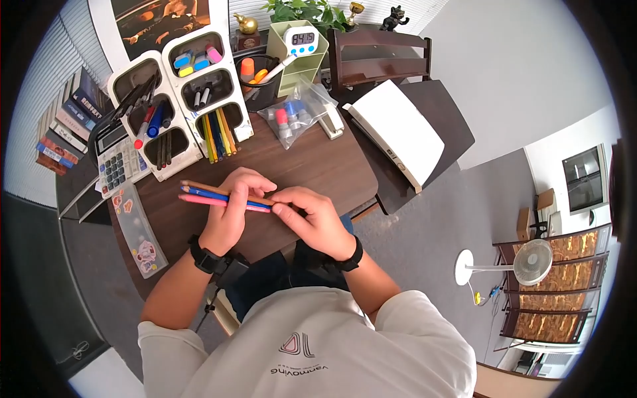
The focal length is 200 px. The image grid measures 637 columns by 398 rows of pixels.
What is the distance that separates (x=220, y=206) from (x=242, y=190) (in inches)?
1.85

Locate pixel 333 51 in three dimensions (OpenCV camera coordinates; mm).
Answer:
(57, -428, 519)

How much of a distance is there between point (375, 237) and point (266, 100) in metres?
1.079

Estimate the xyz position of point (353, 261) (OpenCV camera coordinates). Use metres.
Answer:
(0.065, 0.119, 0.324)

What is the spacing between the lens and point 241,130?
35.0cm

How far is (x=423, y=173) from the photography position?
1.834 feet

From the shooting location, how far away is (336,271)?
0.342 meters

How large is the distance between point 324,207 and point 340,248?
2.91 inches

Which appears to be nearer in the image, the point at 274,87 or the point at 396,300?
the point at 396,300

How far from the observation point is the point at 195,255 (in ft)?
0.859

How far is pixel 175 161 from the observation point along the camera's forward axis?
30.2 cm

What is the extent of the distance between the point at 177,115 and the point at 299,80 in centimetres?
26.0

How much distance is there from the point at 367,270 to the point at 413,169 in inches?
13.62

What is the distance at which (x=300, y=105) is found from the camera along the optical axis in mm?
400

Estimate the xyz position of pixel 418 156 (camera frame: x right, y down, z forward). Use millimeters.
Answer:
(323, -108, 568)

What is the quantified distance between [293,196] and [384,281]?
0.259 metres

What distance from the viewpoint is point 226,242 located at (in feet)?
0.884

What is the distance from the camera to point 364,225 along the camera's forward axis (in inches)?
48.22

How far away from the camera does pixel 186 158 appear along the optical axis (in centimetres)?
31.5
